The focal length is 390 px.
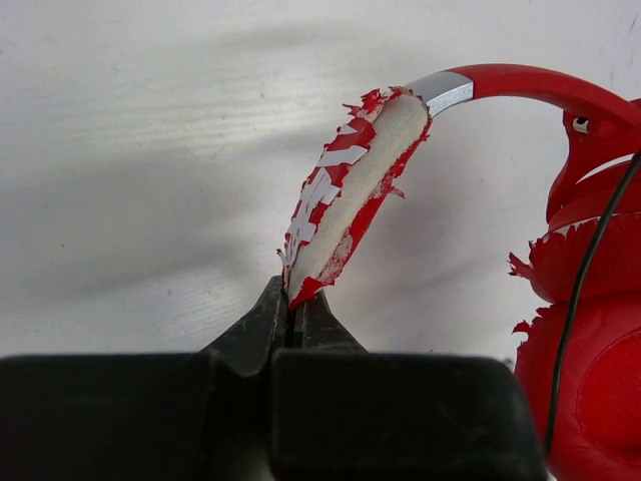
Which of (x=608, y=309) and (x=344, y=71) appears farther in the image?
(x=344, y=71)

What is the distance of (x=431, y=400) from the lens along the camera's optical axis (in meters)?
0.032

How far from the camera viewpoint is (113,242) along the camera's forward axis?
20.3 centimetres

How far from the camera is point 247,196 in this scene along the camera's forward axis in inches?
8.80

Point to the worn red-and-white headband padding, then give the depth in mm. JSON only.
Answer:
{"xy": [356, 185], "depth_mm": 106}

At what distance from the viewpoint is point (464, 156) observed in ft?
0.884

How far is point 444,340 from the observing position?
0.966 ft

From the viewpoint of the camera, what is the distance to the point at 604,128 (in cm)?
13.0

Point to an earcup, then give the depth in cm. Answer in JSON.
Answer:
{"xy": [591, 361], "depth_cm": 14.5}

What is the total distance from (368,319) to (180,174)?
15.1cm

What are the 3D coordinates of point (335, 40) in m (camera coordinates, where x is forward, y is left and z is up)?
(0.223, -0.013, 0.116)

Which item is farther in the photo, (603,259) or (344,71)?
(344,71)

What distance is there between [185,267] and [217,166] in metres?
0.058

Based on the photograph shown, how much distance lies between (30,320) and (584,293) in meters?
0.250

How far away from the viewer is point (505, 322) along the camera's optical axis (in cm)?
31.3

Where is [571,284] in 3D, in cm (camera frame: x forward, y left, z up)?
(14.4, -9.5, -1.5)

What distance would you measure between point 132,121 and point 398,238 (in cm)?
17.2

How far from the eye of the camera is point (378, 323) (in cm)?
27.0

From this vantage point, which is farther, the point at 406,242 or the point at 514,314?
the point at 514,314
